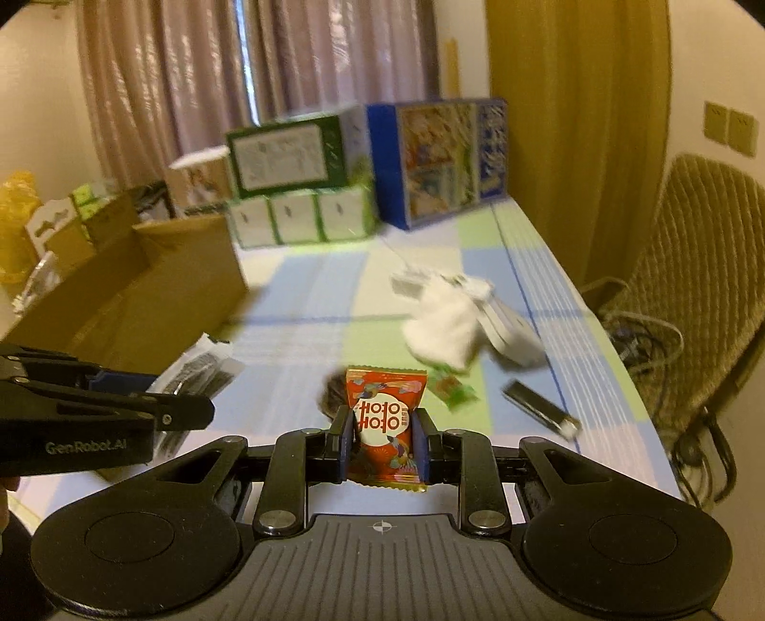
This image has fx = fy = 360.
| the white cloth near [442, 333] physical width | 0.075 meters |
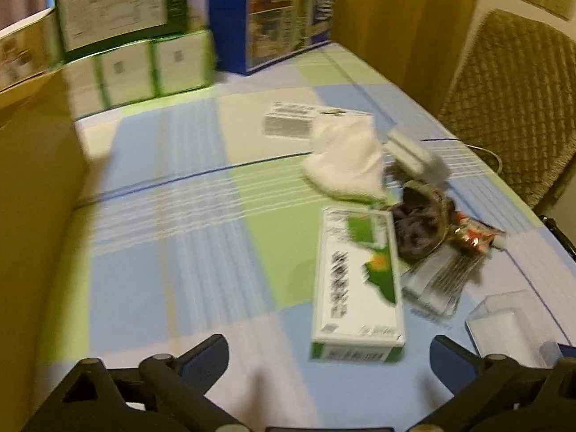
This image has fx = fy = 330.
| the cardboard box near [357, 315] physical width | 0.056 meters |
